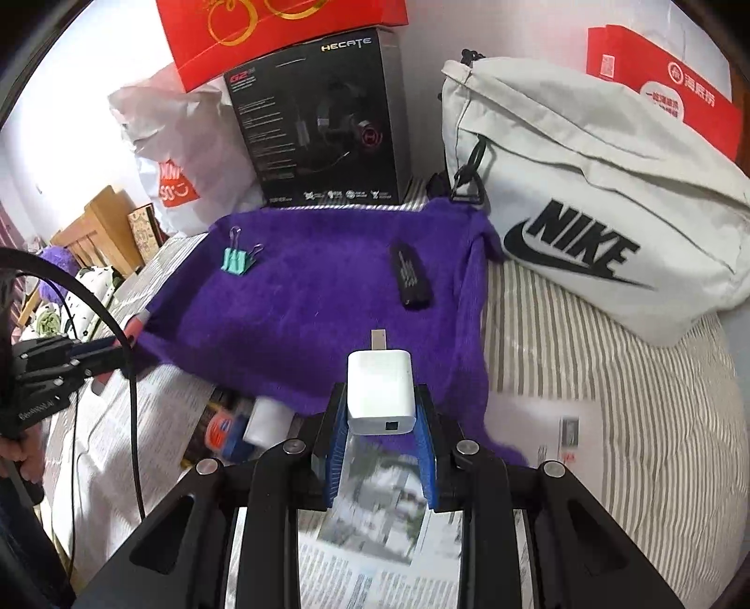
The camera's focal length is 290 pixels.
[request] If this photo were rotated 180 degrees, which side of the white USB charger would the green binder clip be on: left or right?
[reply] right
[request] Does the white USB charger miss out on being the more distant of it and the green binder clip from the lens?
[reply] yes
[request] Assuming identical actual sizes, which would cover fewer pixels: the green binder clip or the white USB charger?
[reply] the green binder clip
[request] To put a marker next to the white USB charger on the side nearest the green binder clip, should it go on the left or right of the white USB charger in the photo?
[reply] left
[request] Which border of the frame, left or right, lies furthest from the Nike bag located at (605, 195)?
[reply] left
